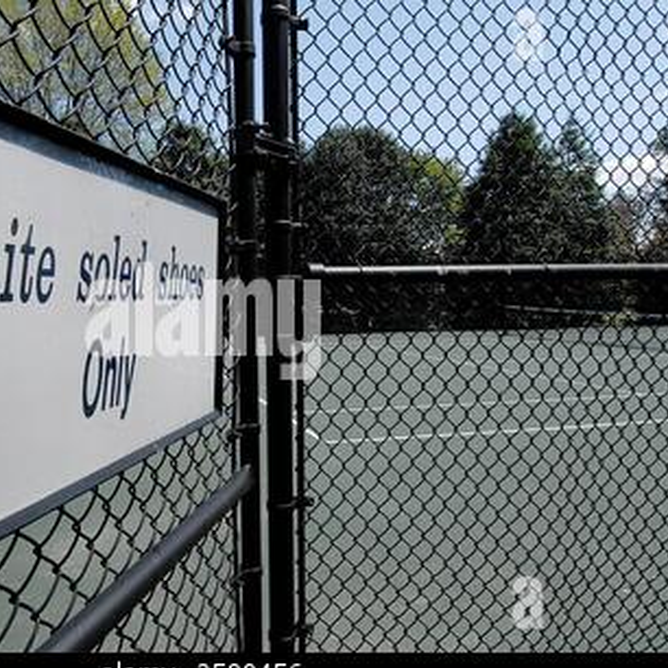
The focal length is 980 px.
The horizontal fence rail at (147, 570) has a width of 3.5 cm.
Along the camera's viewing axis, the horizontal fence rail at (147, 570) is 124.6 cm out.
